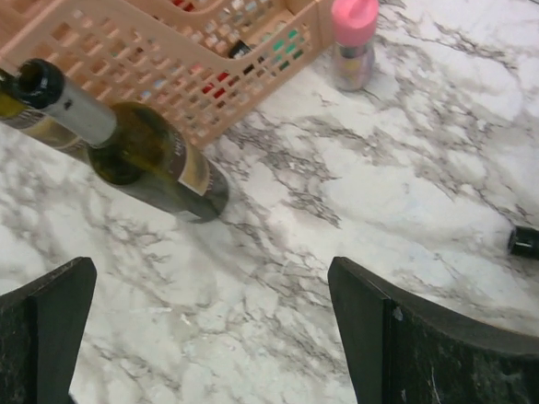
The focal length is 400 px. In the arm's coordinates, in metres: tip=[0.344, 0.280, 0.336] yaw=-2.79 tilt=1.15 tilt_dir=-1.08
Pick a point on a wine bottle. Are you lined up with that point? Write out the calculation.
Wine bottle: at (150, 164)
Spot straight below the gripper: (309, 302)
Error right in the picture ≈ -0.096 m
Error up in the picture ≈ 0.100 m
Picture right, in the arm's axes = (cos(yaw), sin(yaw)) = (cos(-2.79), sin(-2.79)) = (-0.939, -0.344)
Picture up, in the arm's axes = (-sin(yaw), cos(yaw)) = (0.344, -0.939)
Move = error right * picture right + error up * picture up = -0.096 * (-0.939, -0.344) + 0.100 * (0.344, -0.939) = (0.125, -0.061) m
New position = tip + move = (0.344, 0.280) + (0.125, -0.061) = (0.469, 0.219) m
Distance to move = sqrt(0.125^2 + (-0.061)^2) = 0.139 m
Lined up (within 0.02 m)? 0.139 >= 0.02, so no
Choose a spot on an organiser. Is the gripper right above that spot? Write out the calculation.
Organiser: at (188, 51)
Spot straight below the gripper: (309, 302)
Error right in the picture ≈ -0.077 m
Error up in the picture ≈ 0.217 m
Picture right, in the arm's axes = (cos(yaw), sin(yaw)) = (cos(-2.79), sin(-2.79)) = (-0.939, -0.344)
Picture up, in the arm's axes = (-sin(yaw), cos(yaw)) = (0.344, -0.939)
Move = error right * picture right + error up * picture up = -0.077 * (-0.939, -0.344) + 0.217 * (0.344, -0.939) = (0.147, -0.177) m
New position = tip + move = (0.344, 0.280) + (0.147, -0.177) = (0.491, 0.103) m
Distance to move = sqrt(0.147^2 + (-0.177)^2) = 0.230 m
Lined up (within 0.02 m)? 0.230 >= 0.02, so no
